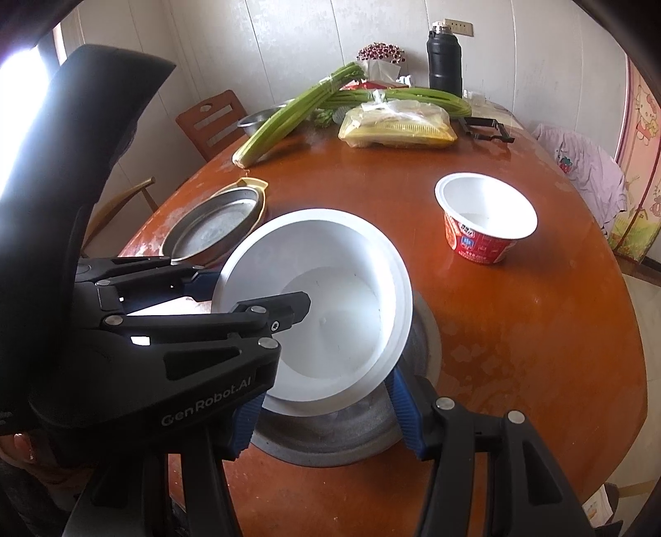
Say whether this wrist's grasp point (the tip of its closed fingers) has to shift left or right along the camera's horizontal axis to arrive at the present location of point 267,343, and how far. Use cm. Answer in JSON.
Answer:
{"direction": "left", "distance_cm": 2.2}

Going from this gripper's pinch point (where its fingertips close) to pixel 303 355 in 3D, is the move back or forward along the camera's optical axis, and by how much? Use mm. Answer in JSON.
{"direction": "forward", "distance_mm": 20}

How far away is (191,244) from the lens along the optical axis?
285 mm

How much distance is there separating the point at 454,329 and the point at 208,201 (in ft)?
1.106

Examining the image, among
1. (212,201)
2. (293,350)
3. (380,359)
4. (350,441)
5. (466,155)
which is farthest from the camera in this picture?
(466,155)

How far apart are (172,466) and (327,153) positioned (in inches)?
19.82

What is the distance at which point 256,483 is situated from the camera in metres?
0.139

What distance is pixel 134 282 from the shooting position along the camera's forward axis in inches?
3.85

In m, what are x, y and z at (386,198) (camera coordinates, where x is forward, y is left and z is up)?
(0.304, -0.076, 0.116)

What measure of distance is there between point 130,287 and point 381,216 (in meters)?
0.260

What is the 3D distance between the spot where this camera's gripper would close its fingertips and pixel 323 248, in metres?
0.065

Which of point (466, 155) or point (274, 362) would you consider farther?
point (466, 155)

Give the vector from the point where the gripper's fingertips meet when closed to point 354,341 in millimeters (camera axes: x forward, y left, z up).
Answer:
(18, -15, 6)

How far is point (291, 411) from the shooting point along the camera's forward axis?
0.102 metres

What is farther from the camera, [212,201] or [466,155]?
[466,155]

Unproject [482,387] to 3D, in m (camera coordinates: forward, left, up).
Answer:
(0.153, -0.116, -0.073)

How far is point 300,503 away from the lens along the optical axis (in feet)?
0.416

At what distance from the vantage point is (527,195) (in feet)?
0.903

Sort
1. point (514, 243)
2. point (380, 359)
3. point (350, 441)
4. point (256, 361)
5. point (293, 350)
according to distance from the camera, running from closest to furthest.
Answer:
1. point (256, 361)
2. point (380, 359)
3. point (350, 441)
4. point (293, 350)
5. point (514, 243)

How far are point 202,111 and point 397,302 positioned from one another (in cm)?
131.8

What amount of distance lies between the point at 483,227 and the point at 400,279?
201 mm

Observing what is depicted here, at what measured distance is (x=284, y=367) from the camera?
0.145m

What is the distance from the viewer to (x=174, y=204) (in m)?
0.435

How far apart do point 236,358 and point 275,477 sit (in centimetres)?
13.3

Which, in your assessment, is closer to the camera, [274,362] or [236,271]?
[274,362]

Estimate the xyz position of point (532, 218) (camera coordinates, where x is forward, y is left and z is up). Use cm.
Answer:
(17.5, -19.4, 6.7)

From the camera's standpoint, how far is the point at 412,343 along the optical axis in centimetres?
14.7
